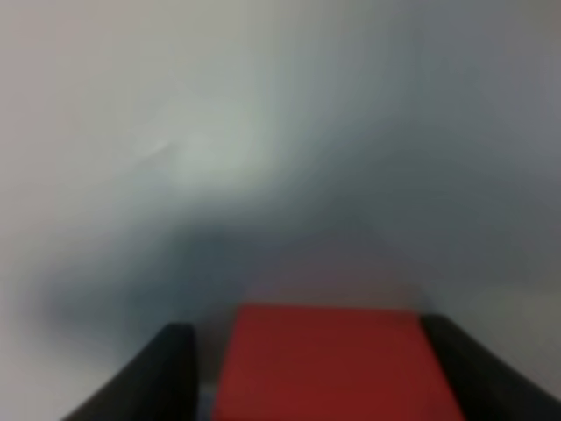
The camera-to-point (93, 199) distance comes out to 11.6 cm.
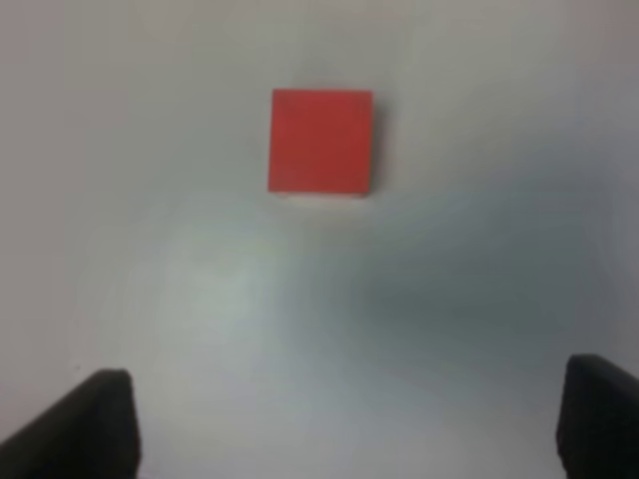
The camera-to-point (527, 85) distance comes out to 28.3 cm.
